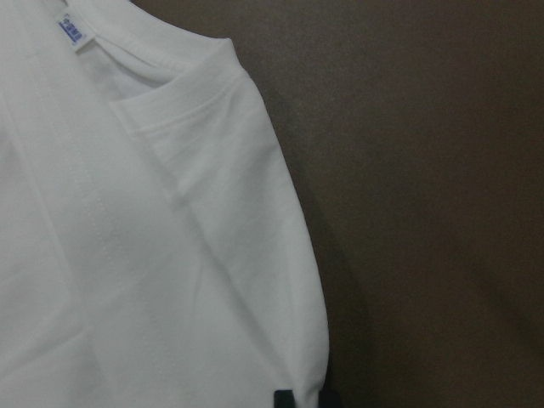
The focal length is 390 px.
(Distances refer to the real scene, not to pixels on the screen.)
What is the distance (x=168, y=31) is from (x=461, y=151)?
163 millimetres

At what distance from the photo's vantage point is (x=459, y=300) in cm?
15.8

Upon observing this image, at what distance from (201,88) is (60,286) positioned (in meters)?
0.115

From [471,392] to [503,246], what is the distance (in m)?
0.059

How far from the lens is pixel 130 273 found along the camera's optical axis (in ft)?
0.572

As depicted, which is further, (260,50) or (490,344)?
(260,50)

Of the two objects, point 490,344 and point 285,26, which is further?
point 285,26

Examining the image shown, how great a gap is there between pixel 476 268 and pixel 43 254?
0.192 metres

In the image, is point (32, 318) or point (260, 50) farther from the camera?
point (260, 50)

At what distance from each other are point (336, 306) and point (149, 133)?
0.122 metres

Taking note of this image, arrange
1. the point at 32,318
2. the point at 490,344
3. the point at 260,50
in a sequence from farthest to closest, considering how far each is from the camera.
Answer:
1. the point at 260,50
2. the point at 32,318
3. the point at 490,344

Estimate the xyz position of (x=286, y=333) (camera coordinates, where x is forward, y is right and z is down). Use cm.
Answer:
(16.1, 0.6, 5.4)

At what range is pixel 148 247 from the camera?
177 mm

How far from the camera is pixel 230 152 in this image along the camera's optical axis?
188mm

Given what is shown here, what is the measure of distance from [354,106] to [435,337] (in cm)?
11.0

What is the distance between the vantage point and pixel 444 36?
0.198 m

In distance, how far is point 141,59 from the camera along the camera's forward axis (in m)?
0.213

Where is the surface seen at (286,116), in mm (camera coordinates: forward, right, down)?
(194, 7, -43)

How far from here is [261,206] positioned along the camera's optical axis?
0.179 m

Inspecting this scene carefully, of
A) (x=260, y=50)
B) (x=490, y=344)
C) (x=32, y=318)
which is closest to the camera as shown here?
(x=490, y=344)

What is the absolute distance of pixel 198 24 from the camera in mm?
220

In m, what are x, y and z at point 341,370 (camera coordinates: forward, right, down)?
(0.155, 0.027, 0.066)

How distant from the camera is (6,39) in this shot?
227 mm
